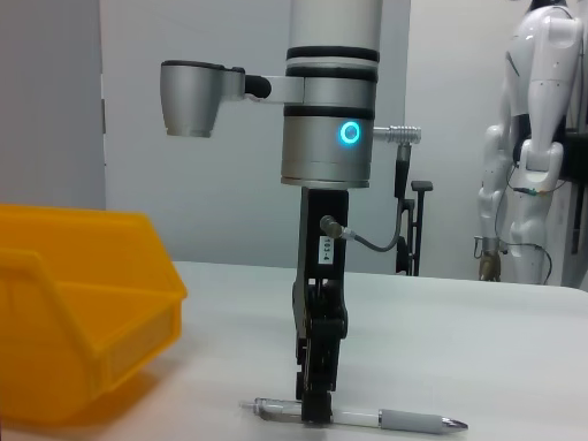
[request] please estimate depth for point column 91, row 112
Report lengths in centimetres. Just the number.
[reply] 88.7
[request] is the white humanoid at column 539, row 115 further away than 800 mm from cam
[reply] Yes.
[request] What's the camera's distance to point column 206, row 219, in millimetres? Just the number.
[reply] 951
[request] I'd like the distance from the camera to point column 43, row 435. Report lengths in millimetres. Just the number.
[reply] 443
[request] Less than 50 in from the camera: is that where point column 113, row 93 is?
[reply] Yes.
